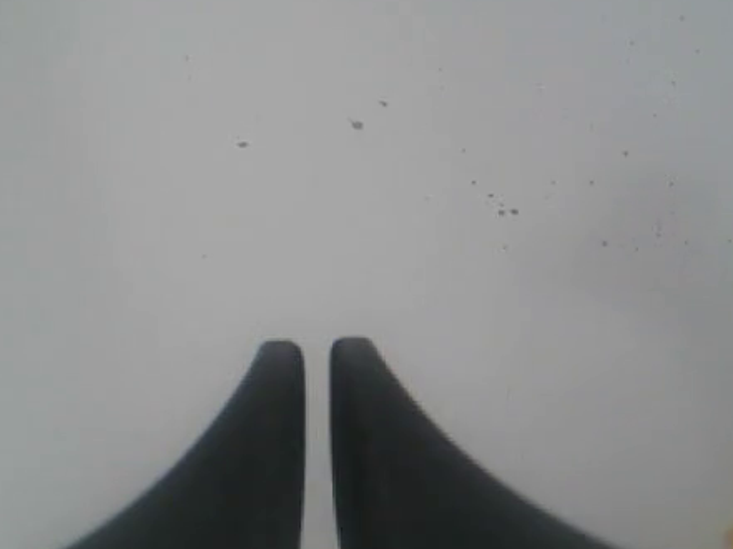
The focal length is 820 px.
The point at 521,476 appears at a camera distance of six hundred eighty-two millimetres.
The range from the camera to the point at 27,220 is six hundred fifty-five millimetres.
Going straight from the point at 625,526 to the point at 128,428 covers four hundred seven millimetres.
The point at 128,428 sits six hundred eighty-five millimetres from the camera.
Along the camera's viewing axis, the point at 722,406 is six hundred sixty-seven millimetres out.
